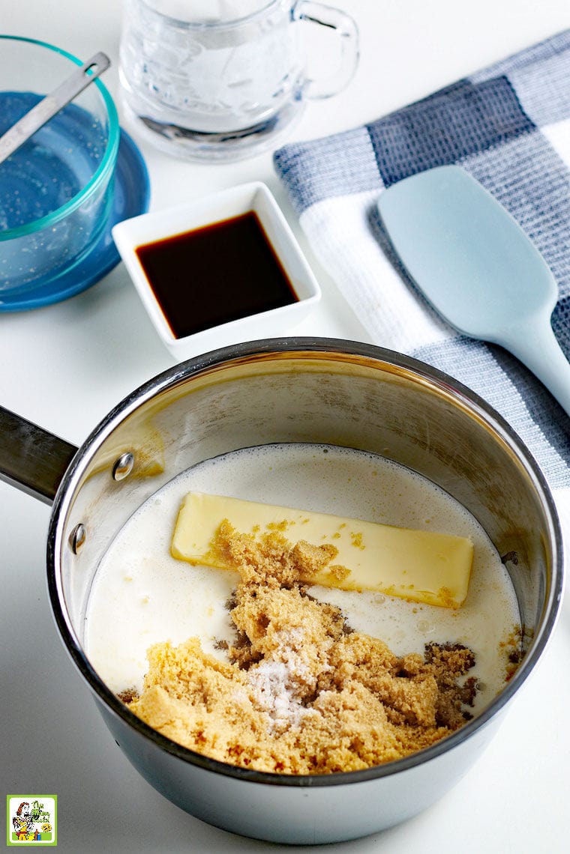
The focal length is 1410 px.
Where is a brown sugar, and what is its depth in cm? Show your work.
Pixel: (300, 676)
Endpoints: (148, 651), (472, 705)
Apparent size = √((472 - 148)² + (705 - 651)²) = 328 px
Actual size ≈ 12.6 cm
Depth = focal length × actual size / apparent size = 1410 × 12.6 / 328 = 54.2 cm
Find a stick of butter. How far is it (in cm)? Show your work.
Pixel: (350, 538)
Endpoints: (178, 515), (468, 574)
Apparent size = √((468 - 178)² + (574 - 515)²) = 296 px
Actual size ≈ 12.2 cm
Depth = focal length × actual size / apparent size = 1410 × 12.2 / 296 = 58.1 cm
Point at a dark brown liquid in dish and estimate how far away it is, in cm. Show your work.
Pixel: (215, 274)
Endpoints: (148, 281), (282, 267)
Apparent size = √((282 - 148)² + (281 - 267)²) = 135 px
Actual size ≈ 6.2 cm
Depth = focal length × actual size / apparent size = 1410 × 6.2 / 135 = 64.8 cm
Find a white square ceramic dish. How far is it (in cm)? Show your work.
Pixel: (195, 281)
Endpoints: (118, 249), (319, 290)
Apparent size = √((319 - 118)² + (290 - 249)²) = 205 px
Actual size ≈ 9.4 cm
Depth = focal length × actual size / apparent size = 1410 × 9.4 / 205 = 64.7 cm
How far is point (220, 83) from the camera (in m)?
0.663
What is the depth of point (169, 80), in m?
0.670
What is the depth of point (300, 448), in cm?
61.8
